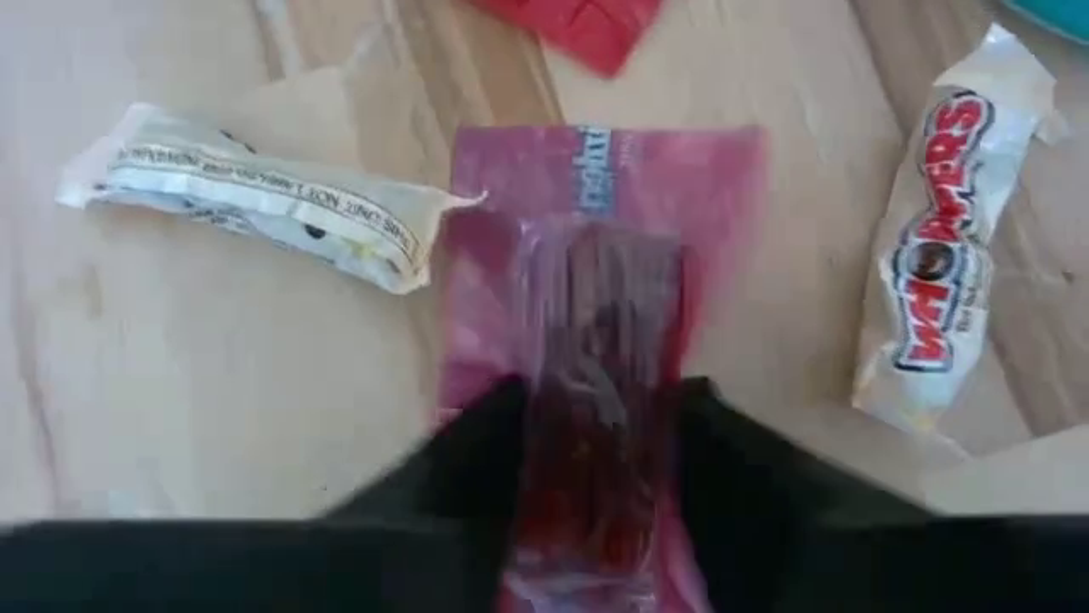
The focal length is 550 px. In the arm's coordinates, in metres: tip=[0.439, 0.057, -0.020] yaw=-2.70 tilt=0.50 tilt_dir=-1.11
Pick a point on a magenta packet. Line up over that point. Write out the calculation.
Magenta packet: pixel (587, 324)
Spot straight below the gripper: (594, 401)
Error right in the image ≈ -0.003 m
Error up in the image ≈ 0.013 m
Image right, in the arm's axes = (cos(yaw), sin(yaw)) = (cos(-2.70), sin(-2.70)) = (-0.904, -0.427)
Image up, in the arm's axes = (-sin(yaw), cos(yaw)) = (0.427, -0.904)
Move = error right * image right + error up * image up = -0.003 * (-0.904, -0.427) + 0.013 * (0.427, -0.904) = (0.008, -0.010) m
Target = tip + move = (0.439, 0.057) + (0.008, -0.010) = (0.447, 0.047) m
Length of the move = sqrt(0.008^2 + (-0.010)^2) = 0.013 m
Lined up to begin with (within 0.02 m)? 0.013 < 0.02, so yes
